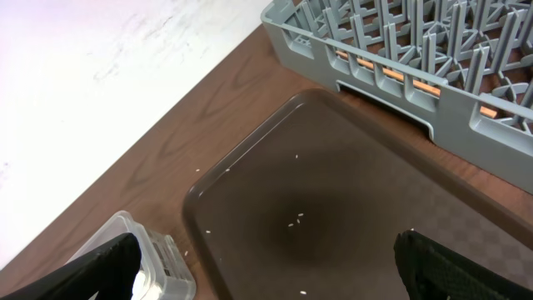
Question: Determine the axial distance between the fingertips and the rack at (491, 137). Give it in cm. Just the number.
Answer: 16.1

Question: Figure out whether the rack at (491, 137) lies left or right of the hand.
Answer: right

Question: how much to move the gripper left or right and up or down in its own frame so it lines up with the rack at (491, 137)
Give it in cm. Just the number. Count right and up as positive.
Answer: [21.0, -2.7]

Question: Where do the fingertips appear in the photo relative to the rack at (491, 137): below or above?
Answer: below

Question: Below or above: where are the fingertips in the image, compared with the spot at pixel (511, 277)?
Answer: above

